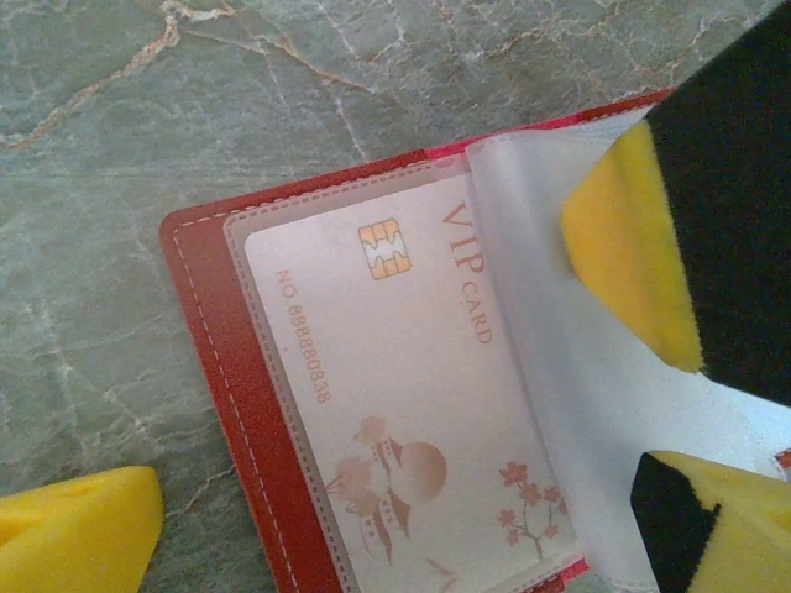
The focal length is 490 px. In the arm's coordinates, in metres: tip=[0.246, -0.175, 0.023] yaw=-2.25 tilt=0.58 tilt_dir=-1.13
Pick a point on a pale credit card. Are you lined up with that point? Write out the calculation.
Pale credit card: pixel (375, 287)
Going straight down, the gripper lands at: (385, 465)
Error right in the image ≈ -0.002 m
Error up in the image ≈ 0.037 m
Image right, in the arm's axes = (cos(yaw), sin(yaw)) = (cos(-2.25), sin(-2.25)) = (-0.628, -0.778)
Image up, in the arm's axes = (-sin(yaw), cos(yaw)) = (0.778, -0.628)
Move = error right · image right + error up · image up = -0.002 · (-0.628, -0.778) + 0.037 · (0.778, -0.628) = (0.030, -0.022) m
New position = tip + move = (0.246, -0.175) + (0.030, -0.022) = (0.276, -0.197) m
Length of the move = √(0.030² + (-0.022)²) = 0.037 m
Lined up (within 0.02 m)? 0.037 ≥ 0.02, so no
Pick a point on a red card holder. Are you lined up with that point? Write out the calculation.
Red card holder: pixel (253, 419)
Going straight down, the gripper lands at: (385, 465)
Error right in the image ≈ -0.026 m
Error up in the image ≈ 0.010 m
Image right, in the arm's axes = (cos(yaw), sin(yaw)) = (cos(-2.25), sin(-2.25)) = (-0.628, -0.778)
Image up, in the arm's axes = (-sin(yaw), cos(yaw)) = (0.778, -0.628)
Move = error right · image right + error up · image up = -0.026 · (-0.628, -0.778) + 0.010 · (0.778, -0.628) = (0.024, 0.014) m
New position = tip + move = (0.246, -0.175) + (0.024, 0.014) = (0.270, -0.161) m
Length of the move = √(0.024² + 0.014²) = 0.028 m
Lined up (within 0.02 m)? 0.028 ≥ 0.02, so no
